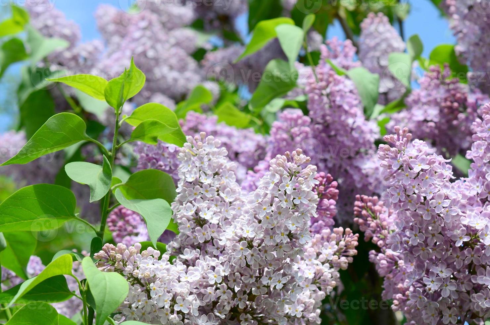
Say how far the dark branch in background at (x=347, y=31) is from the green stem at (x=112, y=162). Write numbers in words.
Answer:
six hundred ninety-three millimetres
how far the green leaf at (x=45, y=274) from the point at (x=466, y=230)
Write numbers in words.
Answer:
three hundred ninety-five millimetres
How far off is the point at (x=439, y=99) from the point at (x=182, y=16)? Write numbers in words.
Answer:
six hundred seventy-seven millimetres
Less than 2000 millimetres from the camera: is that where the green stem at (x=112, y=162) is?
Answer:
yes
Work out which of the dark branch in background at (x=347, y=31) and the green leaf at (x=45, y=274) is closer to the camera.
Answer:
the green leaf
